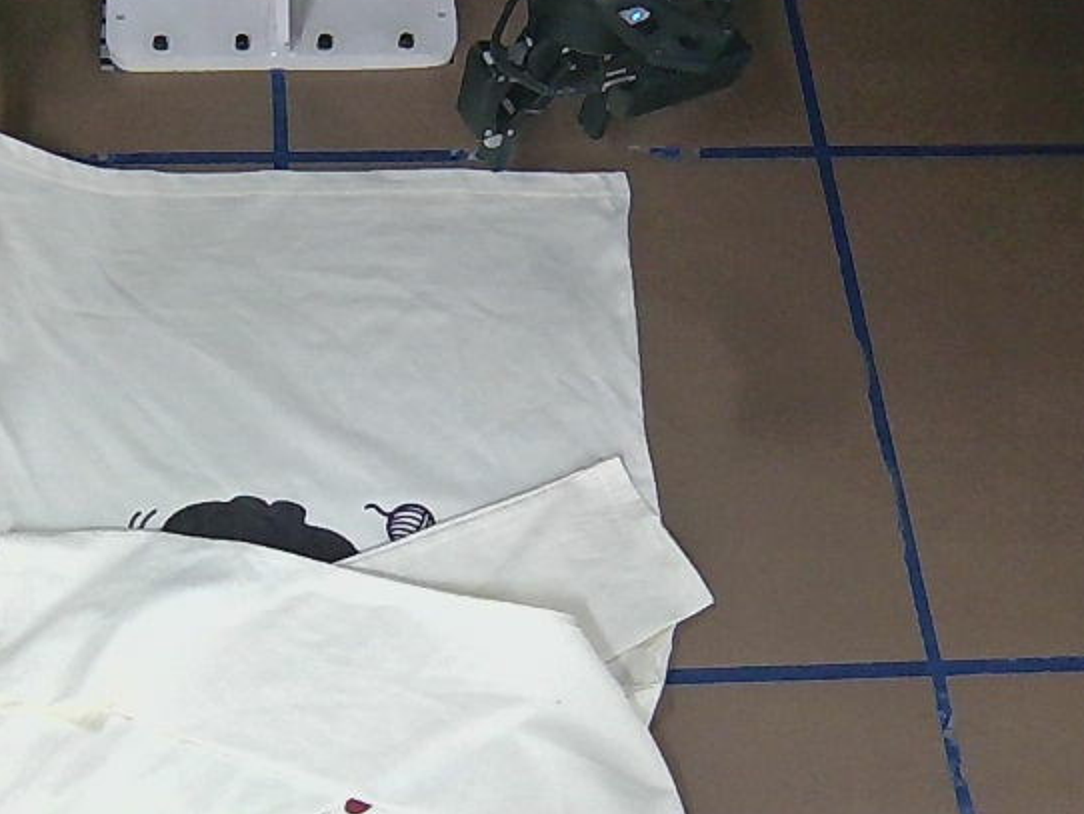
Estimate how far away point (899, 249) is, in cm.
99.6
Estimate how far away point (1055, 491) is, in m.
0.92
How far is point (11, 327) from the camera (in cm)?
91.1
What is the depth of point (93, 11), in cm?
104.0
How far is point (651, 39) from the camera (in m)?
0.75
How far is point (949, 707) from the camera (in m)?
0.85
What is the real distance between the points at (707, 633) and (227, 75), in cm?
53.6
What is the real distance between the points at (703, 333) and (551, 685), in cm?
28.9
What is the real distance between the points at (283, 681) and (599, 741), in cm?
19.1
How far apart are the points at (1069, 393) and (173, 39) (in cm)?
68.4
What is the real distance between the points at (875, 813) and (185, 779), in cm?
40.8
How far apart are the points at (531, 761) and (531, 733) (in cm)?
1.6
